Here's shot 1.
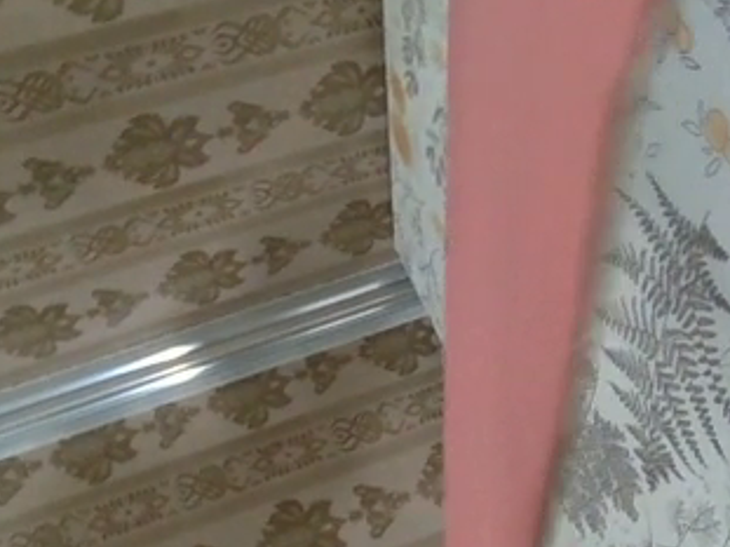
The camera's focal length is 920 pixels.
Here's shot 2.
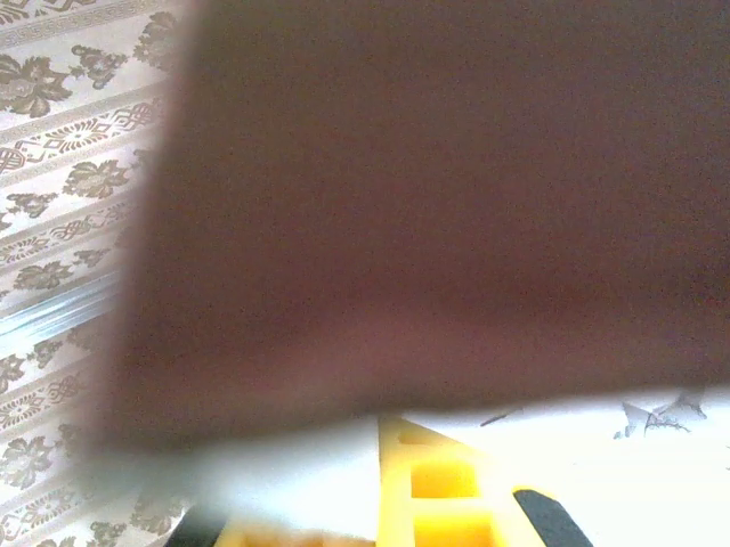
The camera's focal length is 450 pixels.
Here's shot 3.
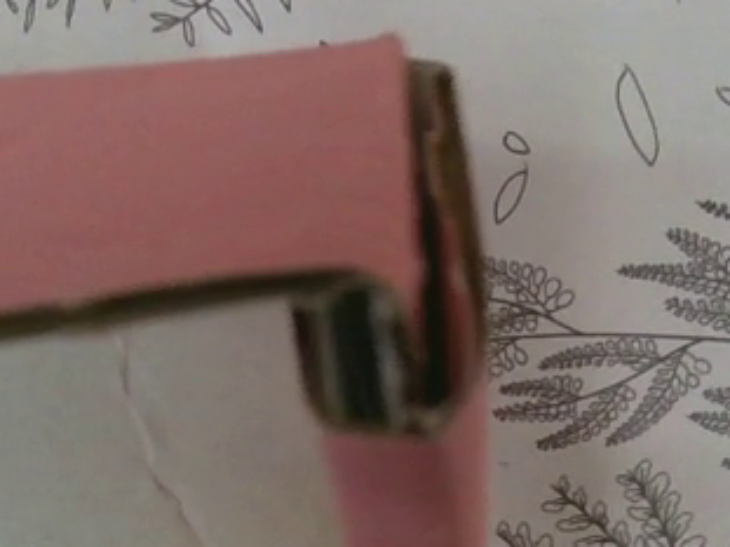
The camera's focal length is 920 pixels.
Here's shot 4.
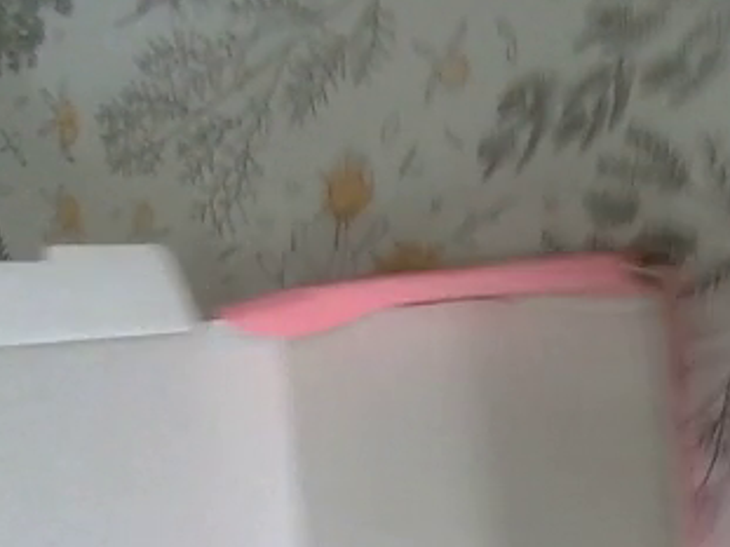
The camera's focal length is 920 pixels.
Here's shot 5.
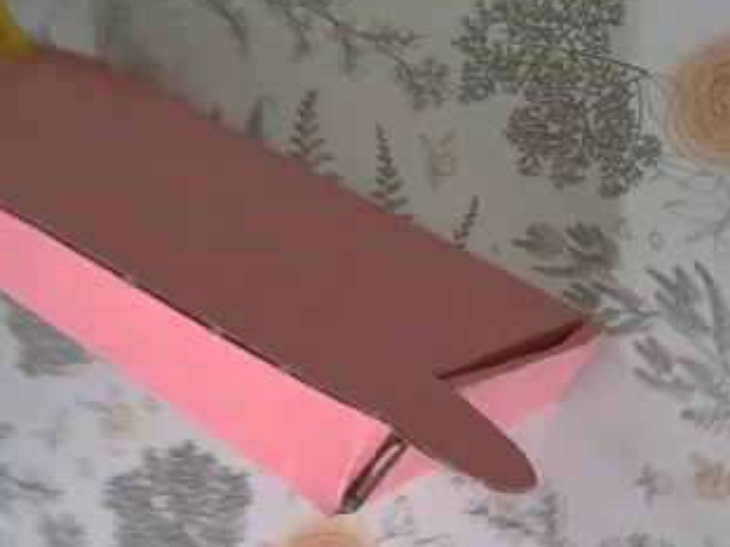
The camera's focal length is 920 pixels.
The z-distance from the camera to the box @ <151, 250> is 16.8 centimeters.
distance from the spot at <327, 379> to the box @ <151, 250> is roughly 4.3 centimeters
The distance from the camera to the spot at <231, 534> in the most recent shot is 30.2 centimeters.
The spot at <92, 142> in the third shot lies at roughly 11.9 centimeters from the camera.
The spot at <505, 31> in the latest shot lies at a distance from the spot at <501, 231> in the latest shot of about 6.6 centimeters.
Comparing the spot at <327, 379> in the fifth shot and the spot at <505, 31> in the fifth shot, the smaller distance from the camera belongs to the spot at <327, 379> in the fifth shot.
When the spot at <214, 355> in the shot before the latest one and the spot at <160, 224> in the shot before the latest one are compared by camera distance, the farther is the spot at <160, 224> in the shot before the latest one.
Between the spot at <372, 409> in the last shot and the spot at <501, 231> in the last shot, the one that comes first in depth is the spot at <372, 409> in the last shot.
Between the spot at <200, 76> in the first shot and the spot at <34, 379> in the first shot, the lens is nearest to the spot at <200, 76> in the first shot.
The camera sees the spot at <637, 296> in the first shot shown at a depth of 35.9 centimeters.
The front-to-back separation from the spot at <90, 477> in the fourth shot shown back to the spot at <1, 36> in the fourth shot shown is 13.8 centimeters.
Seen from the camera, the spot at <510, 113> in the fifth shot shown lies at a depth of 29.4 centimeters.
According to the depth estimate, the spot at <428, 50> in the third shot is 12.5 centimeters from the camera.
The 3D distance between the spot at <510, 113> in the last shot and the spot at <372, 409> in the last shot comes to 17.2 centimeters.
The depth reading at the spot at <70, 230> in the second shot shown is 56.2 centimeters.
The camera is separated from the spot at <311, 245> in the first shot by 77.2 centimeters.
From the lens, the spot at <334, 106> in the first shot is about 66.2 centimeters away.
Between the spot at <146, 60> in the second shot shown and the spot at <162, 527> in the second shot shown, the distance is 57.7 centimeters.
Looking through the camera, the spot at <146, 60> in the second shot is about 42.3 centimeters away.
